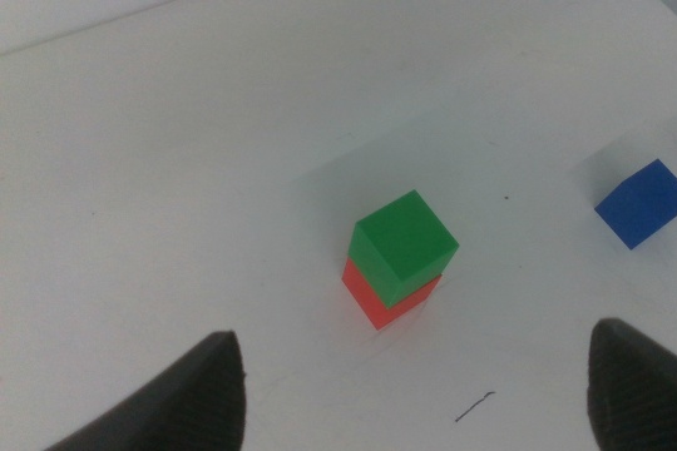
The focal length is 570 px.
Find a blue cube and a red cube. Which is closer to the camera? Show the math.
Blue cube: pixel (643, 204), depth ≈ 48.8 cm
Red cube: pixel (375, 297), depth ≈ 40.6 cm
Depths: 40.6 < 48.8
Closer: red cube
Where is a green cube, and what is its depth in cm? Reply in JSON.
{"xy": [404, 242], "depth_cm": 35.5}
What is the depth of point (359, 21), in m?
0.632
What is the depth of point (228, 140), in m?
0.523
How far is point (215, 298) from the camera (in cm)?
44.1
